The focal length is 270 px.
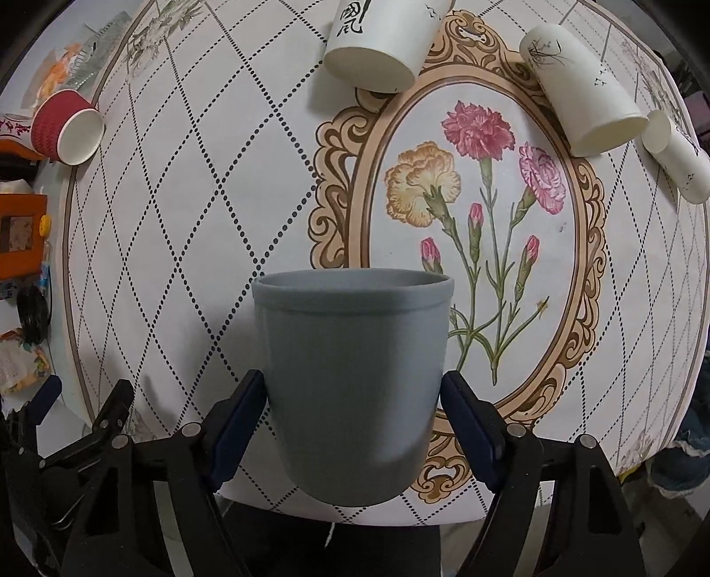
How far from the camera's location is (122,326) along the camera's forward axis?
7.05 inches

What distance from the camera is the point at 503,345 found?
0.506 ft

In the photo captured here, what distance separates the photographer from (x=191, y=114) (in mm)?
145

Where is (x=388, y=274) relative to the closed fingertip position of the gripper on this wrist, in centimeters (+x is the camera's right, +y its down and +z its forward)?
(1.6, -4.9, 0.1)

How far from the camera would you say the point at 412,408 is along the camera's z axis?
91 mm

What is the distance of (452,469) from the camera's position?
17.2 centimetres

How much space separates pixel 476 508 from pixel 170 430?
0.960 ft

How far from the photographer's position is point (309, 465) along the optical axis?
0.307 ft

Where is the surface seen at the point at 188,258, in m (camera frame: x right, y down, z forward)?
(-0.114, -0.029, 0.163)

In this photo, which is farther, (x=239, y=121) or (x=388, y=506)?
(x=388, y=506)

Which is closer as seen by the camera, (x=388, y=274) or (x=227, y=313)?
(x=388, y=274)

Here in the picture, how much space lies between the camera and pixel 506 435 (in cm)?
6.8

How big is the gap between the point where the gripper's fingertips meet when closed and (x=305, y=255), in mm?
74

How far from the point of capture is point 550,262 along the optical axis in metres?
0.144

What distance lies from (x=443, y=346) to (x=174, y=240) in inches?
7.22

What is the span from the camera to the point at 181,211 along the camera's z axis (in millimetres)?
158

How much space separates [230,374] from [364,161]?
16.4 centimetres

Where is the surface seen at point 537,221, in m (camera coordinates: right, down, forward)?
(0.117, -0.051, 0.140)

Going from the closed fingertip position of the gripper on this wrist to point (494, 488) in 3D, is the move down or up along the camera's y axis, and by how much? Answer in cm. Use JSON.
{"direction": "down", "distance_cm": 1.7}

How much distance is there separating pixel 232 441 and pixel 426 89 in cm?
20.8

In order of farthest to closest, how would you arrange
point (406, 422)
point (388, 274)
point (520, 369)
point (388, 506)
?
point (388, 506) > point (520, 369) > point (388, 274) > point (406, 422)

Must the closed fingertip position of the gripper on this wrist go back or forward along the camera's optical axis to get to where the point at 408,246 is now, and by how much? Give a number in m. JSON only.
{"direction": "forward", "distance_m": 0.021}

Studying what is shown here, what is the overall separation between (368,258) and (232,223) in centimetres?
8.9

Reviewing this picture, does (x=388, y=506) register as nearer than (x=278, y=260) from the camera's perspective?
No

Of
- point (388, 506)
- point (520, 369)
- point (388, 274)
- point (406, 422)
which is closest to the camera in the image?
point (406, 422)

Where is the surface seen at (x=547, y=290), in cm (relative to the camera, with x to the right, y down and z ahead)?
(12.7, -0.6, 14.6)

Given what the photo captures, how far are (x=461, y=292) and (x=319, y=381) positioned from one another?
0.347 ft
